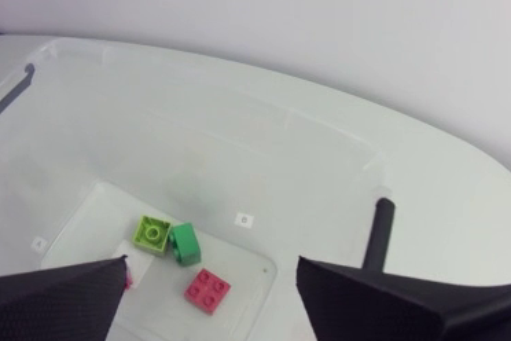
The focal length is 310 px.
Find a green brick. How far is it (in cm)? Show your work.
Pixel: (153, 228)
Edge pixels: (135, 231), (167, 239)
Size in the image = sqrt((167 - 135)^2 + (239 - 231)^2) = 33 px
Physical size: about 3.3 cm
Distance = focal length * physical size / size in the image = 310 * 3.3 / 33 = 31.0 cm
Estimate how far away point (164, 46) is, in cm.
51.3
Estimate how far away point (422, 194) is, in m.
0.361
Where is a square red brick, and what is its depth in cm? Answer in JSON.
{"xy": [208, 289], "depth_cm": 27.5}
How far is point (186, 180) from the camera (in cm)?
27.9
